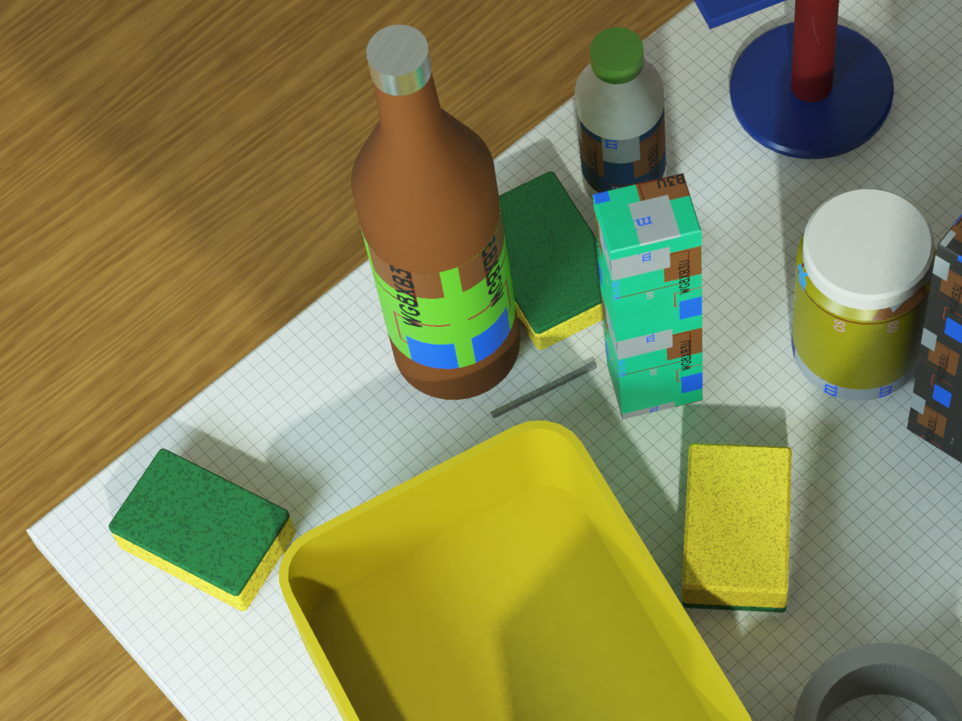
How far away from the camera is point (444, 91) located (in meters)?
2.388

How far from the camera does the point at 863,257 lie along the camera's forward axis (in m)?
1.276

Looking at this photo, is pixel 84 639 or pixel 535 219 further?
pixel 84 639

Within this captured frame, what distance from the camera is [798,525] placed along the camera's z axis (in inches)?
52.73

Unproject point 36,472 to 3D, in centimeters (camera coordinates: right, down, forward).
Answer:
(-41.6, 10.5, 222.8)

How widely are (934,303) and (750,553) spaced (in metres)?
0.177

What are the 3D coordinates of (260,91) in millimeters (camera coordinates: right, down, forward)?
(-223, -272, 2407)

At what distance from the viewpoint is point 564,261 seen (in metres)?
1.400

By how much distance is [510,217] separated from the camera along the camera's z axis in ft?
4.651

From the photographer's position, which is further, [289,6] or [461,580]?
[289,6]

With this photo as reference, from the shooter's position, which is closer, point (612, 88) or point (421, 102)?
point (421, 102)

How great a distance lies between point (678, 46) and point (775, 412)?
26.3 centimetres

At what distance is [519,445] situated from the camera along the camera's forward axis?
1306 millimetres

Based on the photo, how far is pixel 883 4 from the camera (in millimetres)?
1499

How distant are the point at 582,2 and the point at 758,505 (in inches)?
47.13

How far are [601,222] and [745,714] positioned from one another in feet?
0.858

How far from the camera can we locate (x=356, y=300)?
143.2 centimetres
